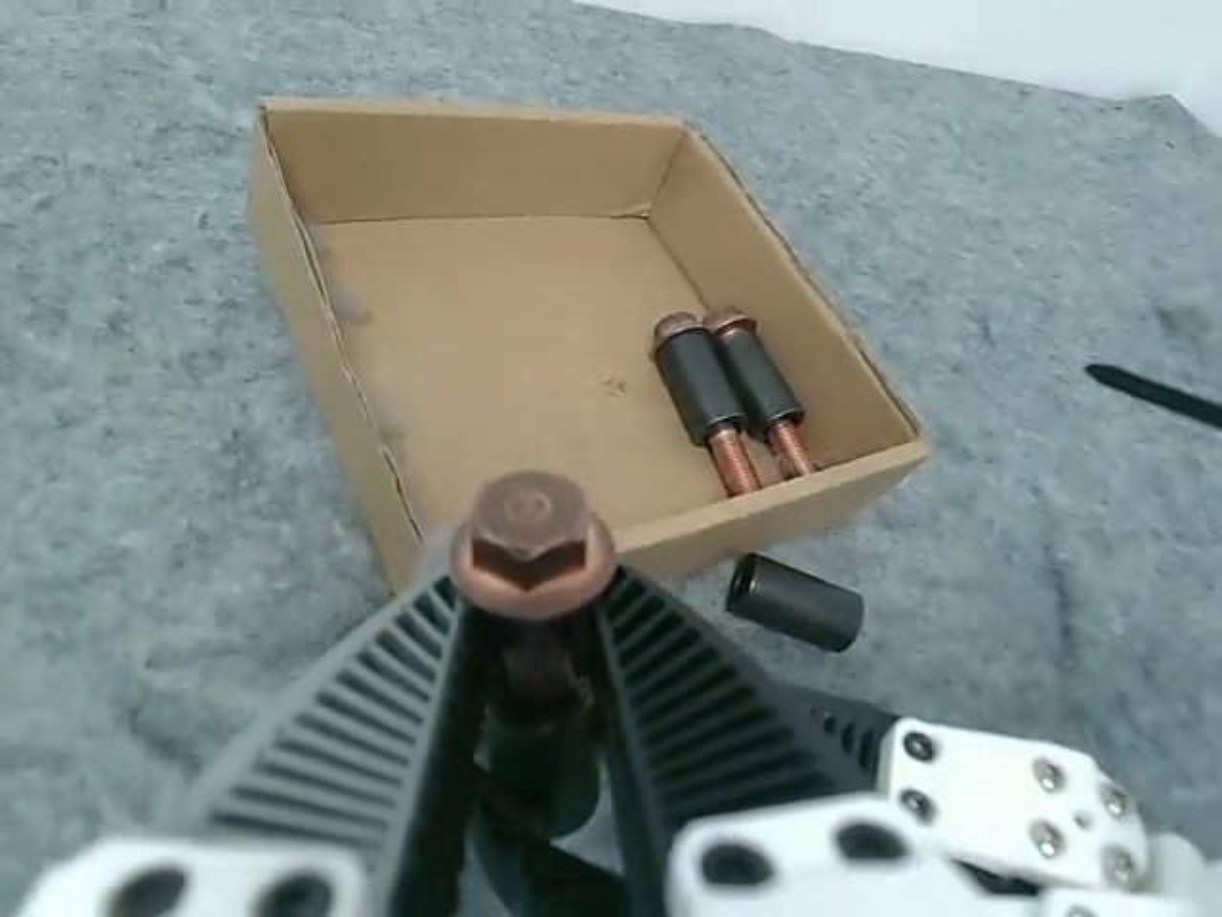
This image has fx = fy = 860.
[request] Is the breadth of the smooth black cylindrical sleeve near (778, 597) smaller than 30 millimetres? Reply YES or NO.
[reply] YES
